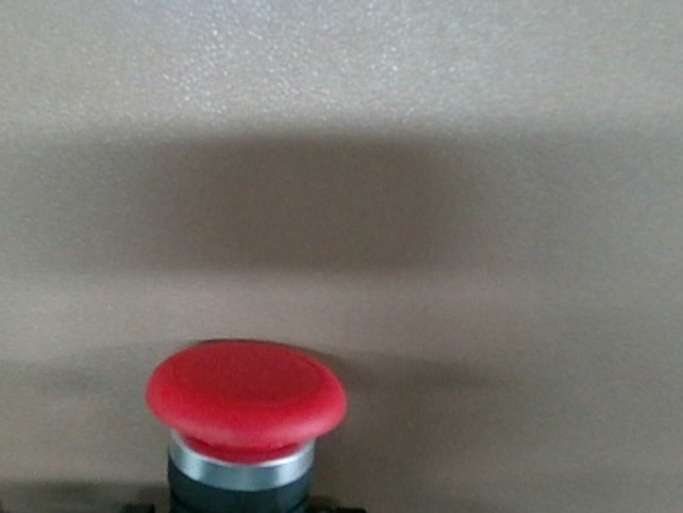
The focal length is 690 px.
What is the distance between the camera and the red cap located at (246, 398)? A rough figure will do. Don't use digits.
thirteen centimetres
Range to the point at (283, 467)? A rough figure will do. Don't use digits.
thirteen centimetres
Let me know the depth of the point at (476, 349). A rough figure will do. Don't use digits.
fifteen centimetres
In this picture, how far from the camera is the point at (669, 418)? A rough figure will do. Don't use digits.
fifteen centimetres
